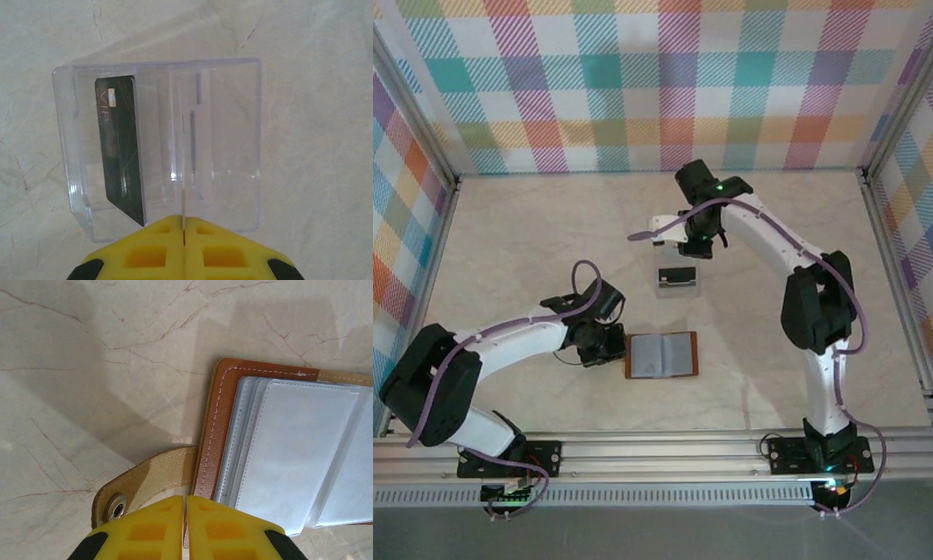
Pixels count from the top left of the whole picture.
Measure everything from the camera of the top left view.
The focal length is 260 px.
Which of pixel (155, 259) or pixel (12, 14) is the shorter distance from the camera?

pixel (155, 259)

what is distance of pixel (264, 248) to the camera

~6.9 cm

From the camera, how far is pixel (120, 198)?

~19.1 cm

